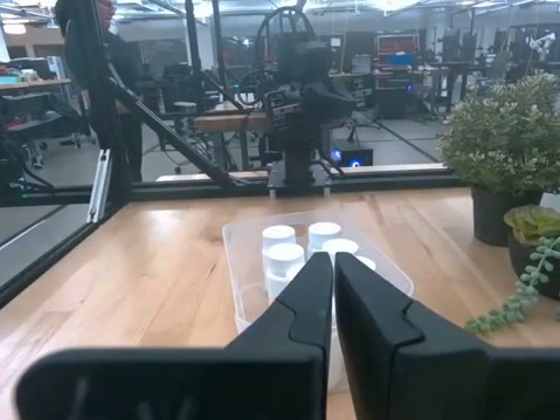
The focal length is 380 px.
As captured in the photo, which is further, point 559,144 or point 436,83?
point 436,83

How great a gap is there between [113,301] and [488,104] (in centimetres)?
49.8

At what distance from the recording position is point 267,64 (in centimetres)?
62.6

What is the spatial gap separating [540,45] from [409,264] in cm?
482.3

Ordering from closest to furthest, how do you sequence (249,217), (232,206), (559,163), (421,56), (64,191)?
(559,163)
(249,217)
(232,206)
(64,191)
(421,56)

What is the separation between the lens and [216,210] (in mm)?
718

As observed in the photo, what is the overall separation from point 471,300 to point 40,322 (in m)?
0.462

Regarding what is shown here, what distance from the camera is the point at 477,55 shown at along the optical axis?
4.246 m

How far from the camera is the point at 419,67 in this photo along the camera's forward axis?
4.431 meters

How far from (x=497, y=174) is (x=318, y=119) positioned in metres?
0.256

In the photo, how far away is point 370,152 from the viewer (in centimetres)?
288.9

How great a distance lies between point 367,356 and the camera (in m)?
0.074

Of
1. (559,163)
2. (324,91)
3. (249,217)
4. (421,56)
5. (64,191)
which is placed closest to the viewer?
(559,163)

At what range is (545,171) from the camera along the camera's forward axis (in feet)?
1.347

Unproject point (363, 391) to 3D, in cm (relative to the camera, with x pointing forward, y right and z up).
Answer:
(7.7, 1.7, -3.8)

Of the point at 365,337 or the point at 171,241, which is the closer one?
the point at 365,337

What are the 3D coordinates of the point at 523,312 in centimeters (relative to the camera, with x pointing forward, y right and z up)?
(36.3, 24.2, -10.2)

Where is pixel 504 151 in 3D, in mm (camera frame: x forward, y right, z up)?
(426, 261, 68)

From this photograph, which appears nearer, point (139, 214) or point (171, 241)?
point (171, 241)

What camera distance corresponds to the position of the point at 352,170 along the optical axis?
2.818 ft

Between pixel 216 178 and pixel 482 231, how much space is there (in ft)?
1.611

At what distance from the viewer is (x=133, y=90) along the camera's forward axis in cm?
75.6

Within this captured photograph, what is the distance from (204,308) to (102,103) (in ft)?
1.616
